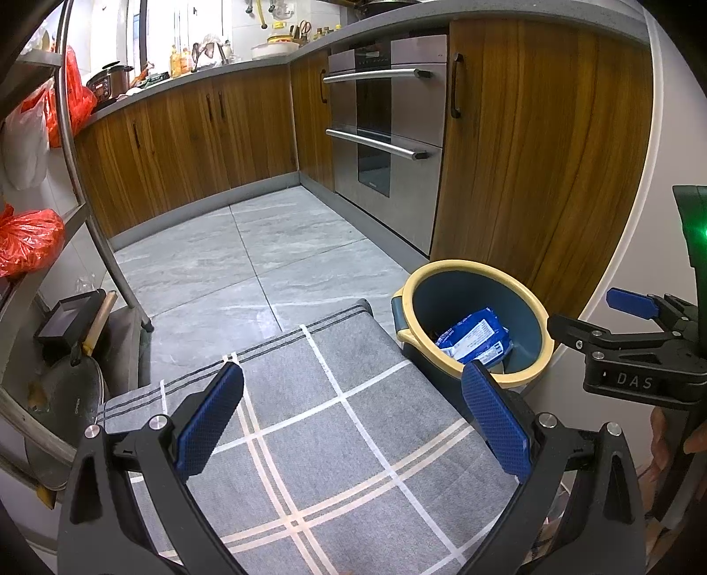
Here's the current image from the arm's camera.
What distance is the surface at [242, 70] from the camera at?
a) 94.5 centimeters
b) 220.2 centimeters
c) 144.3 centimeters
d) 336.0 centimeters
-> a
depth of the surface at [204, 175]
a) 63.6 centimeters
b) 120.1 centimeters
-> b
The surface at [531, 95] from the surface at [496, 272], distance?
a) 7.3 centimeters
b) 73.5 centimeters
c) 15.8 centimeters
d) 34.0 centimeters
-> d
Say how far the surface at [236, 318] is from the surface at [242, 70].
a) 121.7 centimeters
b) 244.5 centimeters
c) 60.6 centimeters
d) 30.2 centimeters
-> a
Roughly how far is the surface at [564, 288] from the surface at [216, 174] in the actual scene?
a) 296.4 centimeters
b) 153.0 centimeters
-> b
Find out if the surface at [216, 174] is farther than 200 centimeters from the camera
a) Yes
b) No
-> b
